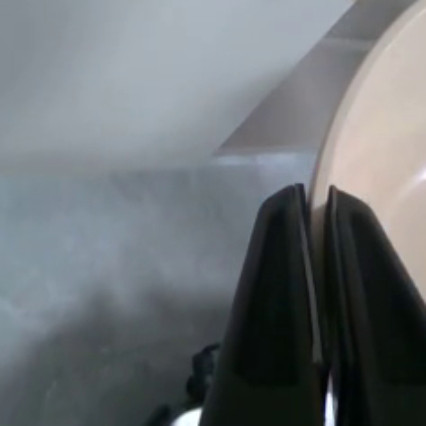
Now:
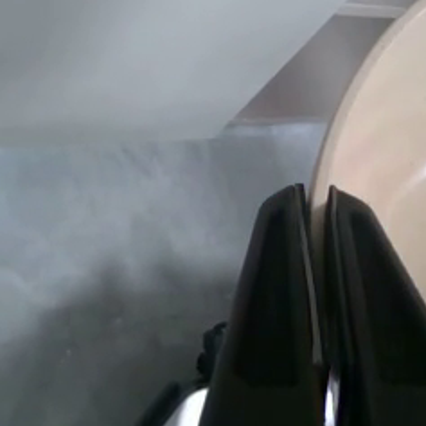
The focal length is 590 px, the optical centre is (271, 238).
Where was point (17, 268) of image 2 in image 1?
[7, 296]
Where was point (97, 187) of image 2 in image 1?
[88, 216]
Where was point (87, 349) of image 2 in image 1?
[77, 376]
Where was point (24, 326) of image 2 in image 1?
[14, 353]
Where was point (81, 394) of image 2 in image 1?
[71, 421]
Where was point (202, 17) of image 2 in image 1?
[188, 50]
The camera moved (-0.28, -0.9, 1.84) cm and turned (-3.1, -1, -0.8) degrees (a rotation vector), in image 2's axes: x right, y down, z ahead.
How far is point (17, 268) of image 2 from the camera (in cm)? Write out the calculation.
In image 1: (7, 296)
Lens distortion: small
With the camera's turn undone = (7, 296) rotated by (3.1, 1, 0.8) degrees = (20, 260)
Disparity in y = 260 − 268 = -8 px, too small to triangulate
Depth ≈ 73.6 cm
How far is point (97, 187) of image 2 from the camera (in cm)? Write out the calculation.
In image 1: (88, 216)
Lens distortion: small
With the camera's turn undone = (88, 216) rotated by (3.1, 1, 0.8) degrees = (99, 182)
Disparity in y = 182 − 187 = -5 px, too small to triangulate
Depth ≈ 77.8 cm
